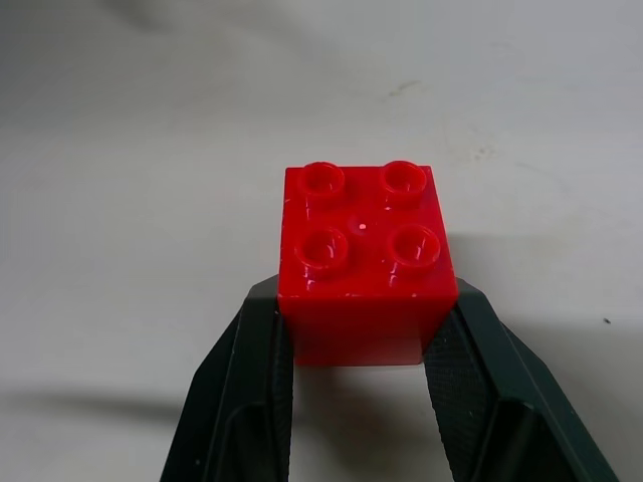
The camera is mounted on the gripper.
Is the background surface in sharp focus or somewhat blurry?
Somewhat blurry
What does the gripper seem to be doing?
It seems to be gripping a red toy block between its two fingers.
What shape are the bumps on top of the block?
Round, like short cylinders
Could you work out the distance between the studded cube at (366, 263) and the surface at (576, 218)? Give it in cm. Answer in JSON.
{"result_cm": 8}
